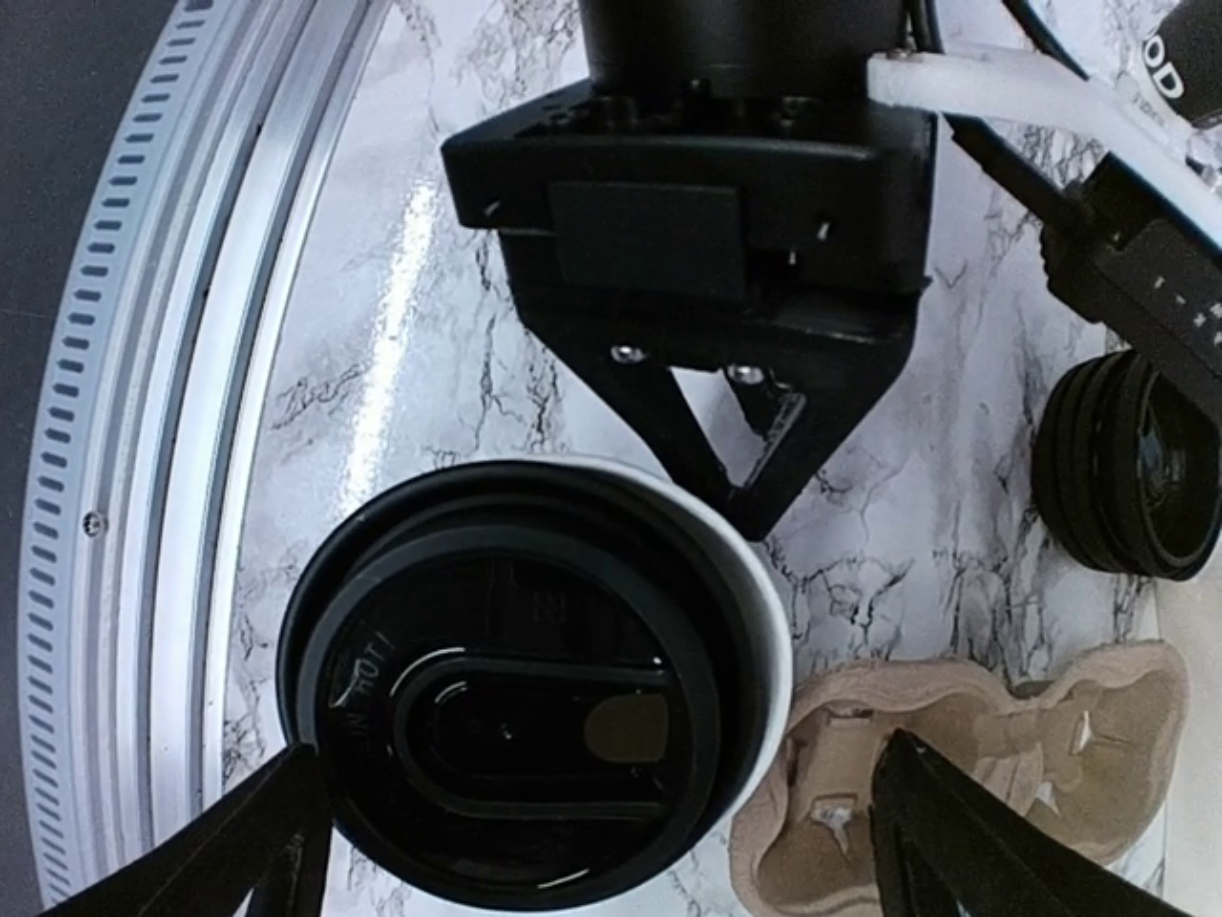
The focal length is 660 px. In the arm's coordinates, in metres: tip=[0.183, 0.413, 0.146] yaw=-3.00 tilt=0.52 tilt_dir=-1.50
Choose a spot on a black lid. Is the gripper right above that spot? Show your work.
Black lid: at (516, 677)
Where the gripper would land: (599, 764)
Gap right in the picture ≈ -0.014 m
Gap up in the picture ≈ 0.016 m
Picture right, in the arm's axes = (cos(yaw), sin(yaw)) = (cos(-3.00), sin(-3.00)) = (-0.990, -0.141)
Picture up, in the arm's axes = (-sin(yaw), cos(yaw)) = (0.141, -0.990)
Move = gap right × picture right + gap up × picture up = -0.014 × (-0.990, -0.141) + 0.016 × (0.141, -0.990) = (0.016, -0.014) m
New position = tip + move = (0.183, 0.413) + (0.016, -0.014) = (0.199, 0.399) m
Distance to move = √(0.016² + (-0.014)²) = 0.021 m
Lined up (within 0.02 m)? 0.021 ≥ 0.02, so no
